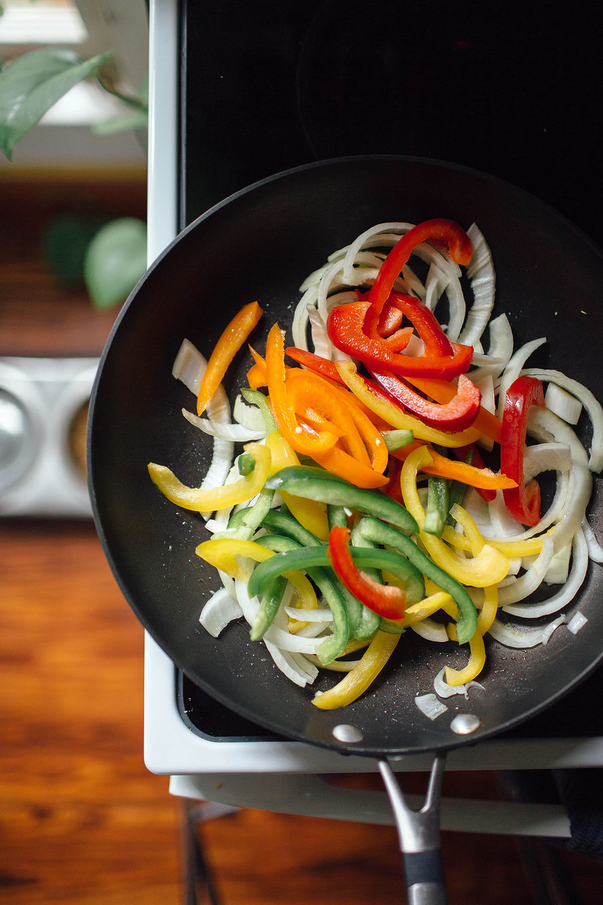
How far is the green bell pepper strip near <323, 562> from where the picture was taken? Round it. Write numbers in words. sixteen inches
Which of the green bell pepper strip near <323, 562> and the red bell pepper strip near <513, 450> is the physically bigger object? the green bell pepper strip
